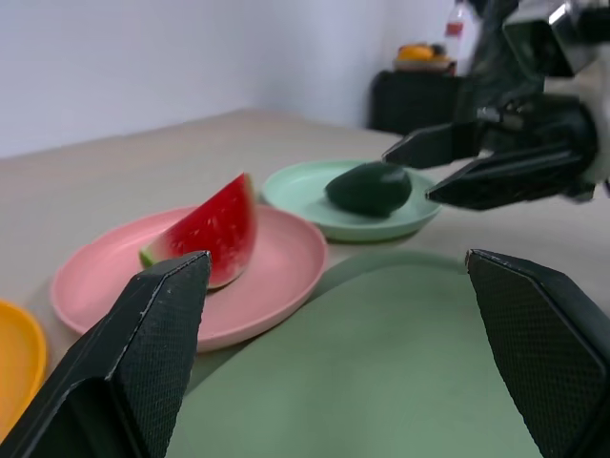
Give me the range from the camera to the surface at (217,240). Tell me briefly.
10.9 inches or so.

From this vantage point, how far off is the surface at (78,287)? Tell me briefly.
Depth: 10.8 inches.

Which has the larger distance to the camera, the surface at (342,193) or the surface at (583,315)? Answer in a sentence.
It's the surface at (342,193).

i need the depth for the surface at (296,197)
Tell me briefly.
17.4 inches, roughly.

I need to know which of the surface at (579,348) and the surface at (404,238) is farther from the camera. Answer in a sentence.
The surface at (404,238) is deeper.

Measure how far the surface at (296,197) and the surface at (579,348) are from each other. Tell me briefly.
Best guess: 15.4 inches.

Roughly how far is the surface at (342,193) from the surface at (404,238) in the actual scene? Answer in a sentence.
That's roughly 3.2 inches.

